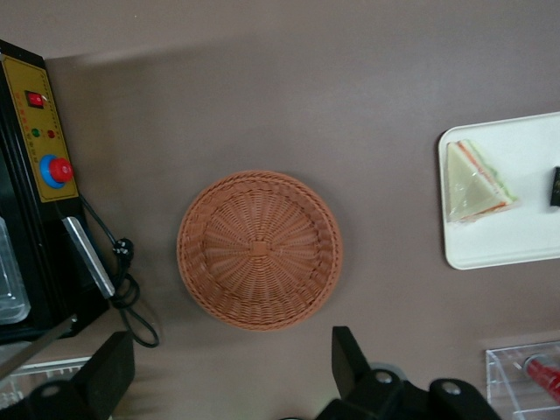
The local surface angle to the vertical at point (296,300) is 48°.
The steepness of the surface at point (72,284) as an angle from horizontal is 88°.
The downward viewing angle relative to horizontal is 82°.
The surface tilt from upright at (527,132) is 89°.
